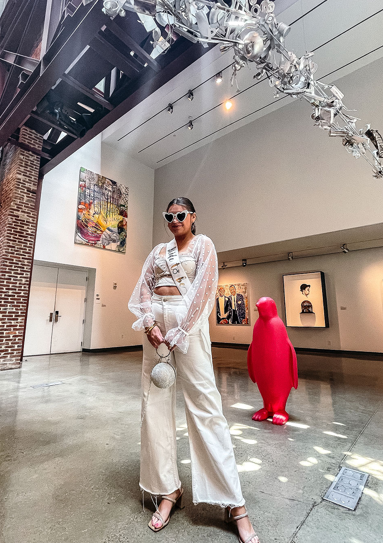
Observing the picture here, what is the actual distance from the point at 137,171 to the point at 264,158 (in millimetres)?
4271

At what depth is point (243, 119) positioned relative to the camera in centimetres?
786

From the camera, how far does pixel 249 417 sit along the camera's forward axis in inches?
110

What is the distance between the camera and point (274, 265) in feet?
30.5

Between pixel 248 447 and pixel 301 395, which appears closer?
pixel 248 447

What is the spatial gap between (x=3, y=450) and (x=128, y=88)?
4428mm

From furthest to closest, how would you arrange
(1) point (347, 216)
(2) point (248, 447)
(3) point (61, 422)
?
(1) point (347, 216), (3) point (61, 422), (2) point (248, 447)

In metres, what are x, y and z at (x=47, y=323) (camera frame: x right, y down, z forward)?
(-3.63, 1.30, 7.19)

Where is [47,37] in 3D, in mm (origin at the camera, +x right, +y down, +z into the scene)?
(-1807, -2933, 3602)

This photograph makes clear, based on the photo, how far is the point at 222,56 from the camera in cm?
579

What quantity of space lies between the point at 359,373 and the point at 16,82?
26.6ft

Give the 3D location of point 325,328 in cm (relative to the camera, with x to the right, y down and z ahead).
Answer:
(384, 163, 831)

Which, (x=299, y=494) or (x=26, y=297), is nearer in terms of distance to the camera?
(x=299, y=494)

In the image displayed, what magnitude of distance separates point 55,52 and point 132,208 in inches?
233

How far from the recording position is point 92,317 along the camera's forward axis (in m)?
7.84

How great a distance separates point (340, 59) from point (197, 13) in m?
6.61

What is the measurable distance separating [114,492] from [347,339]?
26.1 ft

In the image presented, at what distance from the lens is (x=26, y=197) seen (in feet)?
17.4

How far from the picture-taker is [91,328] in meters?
7.81

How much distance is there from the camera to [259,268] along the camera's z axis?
9563 mm

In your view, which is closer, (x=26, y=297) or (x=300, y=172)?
(x=26, y=297)

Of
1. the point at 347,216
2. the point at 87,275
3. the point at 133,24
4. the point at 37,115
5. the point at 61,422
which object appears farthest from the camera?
the point at 87,275

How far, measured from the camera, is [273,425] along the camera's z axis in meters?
2.60
